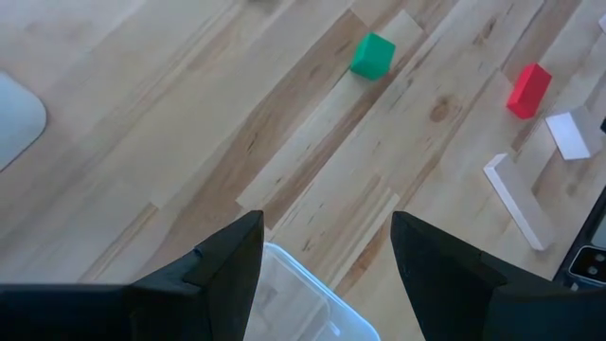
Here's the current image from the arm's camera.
Should the gripper translate right or left in the image frame to decrease separation from the plain wood block at (514, 192)?
right
Which way must the white plastic bin at (299, 313) move to reach the red block at (533, 80), left or right?
right
Horizontally speaking, would a leftward step take the gripper away from the green cube at (375, 51)?
yep
